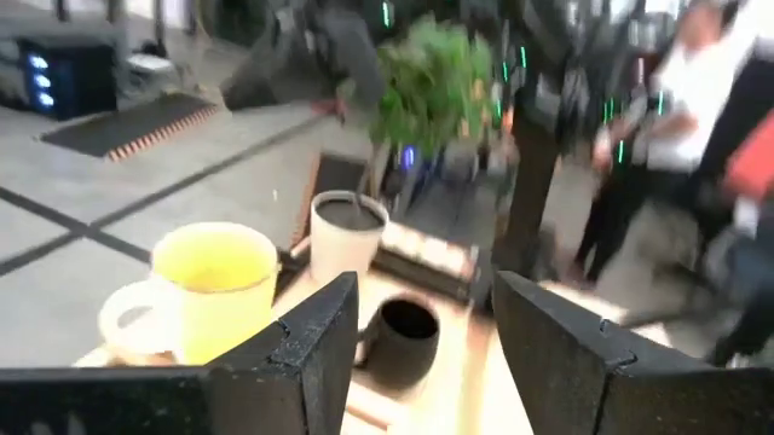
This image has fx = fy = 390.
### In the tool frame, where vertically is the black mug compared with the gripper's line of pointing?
down 25.7 cm

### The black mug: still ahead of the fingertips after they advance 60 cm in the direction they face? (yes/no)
no

